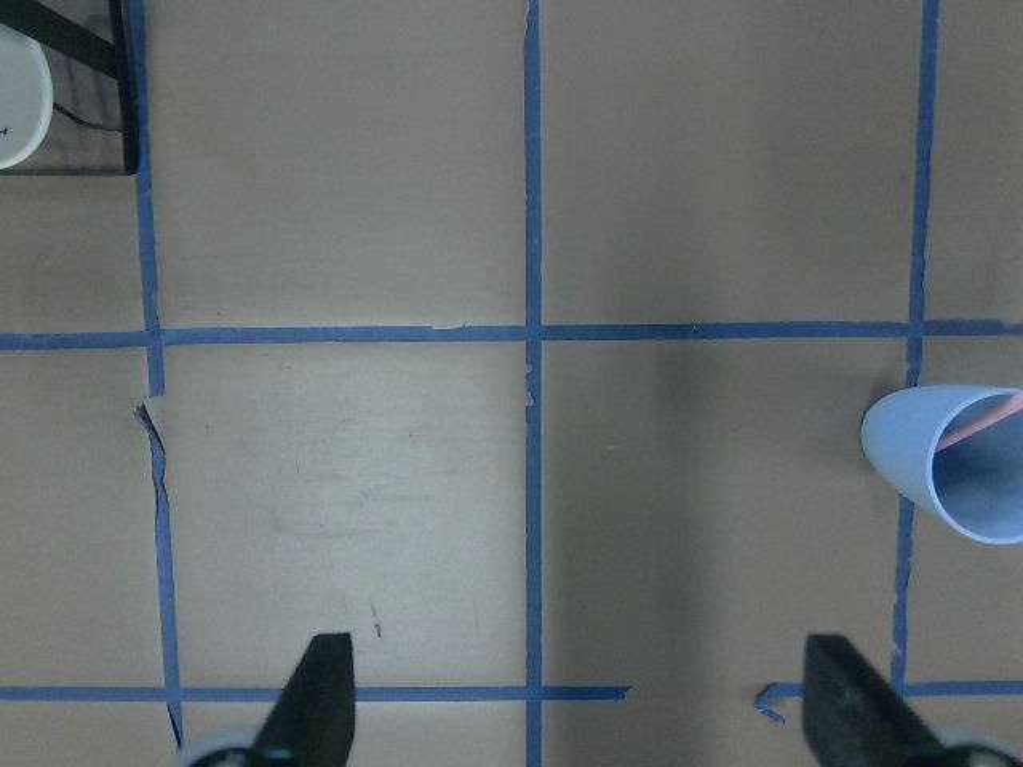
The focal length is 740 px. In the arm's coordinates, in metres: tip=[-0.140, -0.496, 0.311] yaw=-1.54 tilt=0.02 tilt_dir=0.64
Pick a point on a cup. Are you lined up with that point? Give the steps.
Cup: at (967, 483)
Spot straight below the gripper: (540, 430)
Gap right in the picture ≈ 0.258 m
Gap up in the picture ≈ -0.032 m
Picture right, in the arm's axes = (cos(yaw), sin(yaw)) = (cos(-1.54), sin(-1.54)) = (0.031, -1.000)
Picture up, in the arm's axes = (-sin(yaw), cos(yaw)) = (1.000, 0.031)
Move = gap right × picture right + gap up × picture up = 0.258 × (0.031, -1.000) + (-0.032) × (1.000, 0.031) = (-0.024, -0.259) m
New position = tip + move = (-0.140, -0.496) + (-0.024, -0.259) = (-0.164, -0.755) m
Length of the move = √((-0.024)² + (-0.259)²) = 0.260 m
Lined up (within 0.02 m)? 0.260 ≥ 0.02, so no
